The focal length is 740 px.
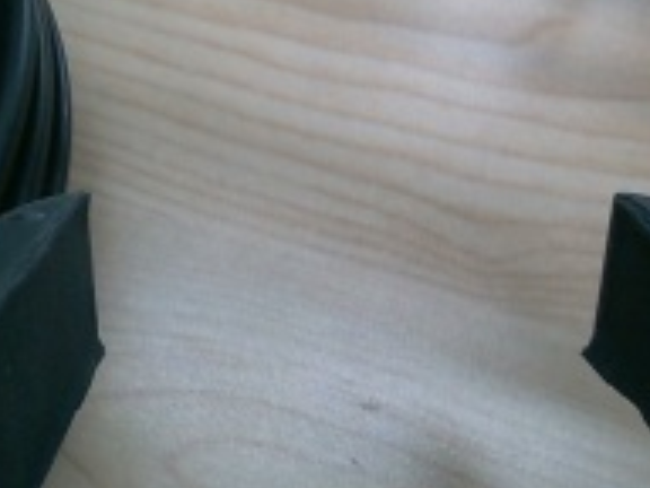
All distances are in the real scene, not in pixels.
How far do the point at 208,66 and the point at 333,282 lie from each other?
0.062 m

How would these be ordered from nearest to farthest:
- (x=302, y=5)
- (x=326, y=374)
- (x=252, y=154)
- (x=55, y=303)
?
(x=55, y=303)
(x=326, y=374)
(x=252, y=154)
(x=302, y=5)

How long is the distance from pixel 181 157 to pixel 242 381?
51mm

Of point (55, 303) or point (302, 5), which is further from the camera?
point (302, 5)

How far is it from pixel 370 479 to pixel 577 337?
0.161 ft

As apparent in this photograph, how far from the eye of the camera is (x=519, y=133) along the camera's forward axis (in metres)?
0.168

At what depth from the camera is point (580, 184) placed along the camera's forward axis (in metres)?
0.163

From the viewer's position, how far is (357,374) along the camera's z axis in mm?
136

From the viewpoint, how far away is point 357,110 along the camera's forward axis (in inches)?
6.53

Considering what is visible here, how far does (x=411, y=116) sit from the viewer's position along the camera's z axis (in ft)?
0.547

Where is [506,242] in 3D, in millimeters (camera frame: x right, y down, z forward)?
(37, -1, 153)

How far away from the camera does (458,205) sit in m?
0.157

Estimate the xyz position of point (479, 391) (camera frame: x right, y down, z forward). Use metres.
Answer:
(0.028, 0.026, 0.137)

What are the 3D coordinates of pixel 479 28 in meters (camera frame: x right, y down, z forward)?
(0.038, -0.054, 0.183)

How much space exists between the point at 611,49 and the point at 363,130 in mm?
70

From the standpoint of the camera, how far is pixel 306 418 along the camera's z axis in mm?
131

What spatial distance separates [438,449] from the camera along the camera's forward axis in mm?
131

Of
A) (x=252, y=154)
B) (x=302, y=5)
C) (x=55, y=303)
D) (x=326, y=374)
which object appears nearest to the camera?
(x=55, y=303)

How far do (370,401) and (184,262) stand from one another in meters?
0.044

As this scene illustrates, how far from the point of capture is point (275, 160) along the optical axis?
6.19 inches

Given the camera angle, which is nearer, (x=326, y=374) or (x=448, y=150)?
(x=326, y=374)

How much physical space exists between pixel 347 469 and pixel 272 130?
0.239 ft

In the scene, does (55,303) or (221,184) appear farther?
(221,184)
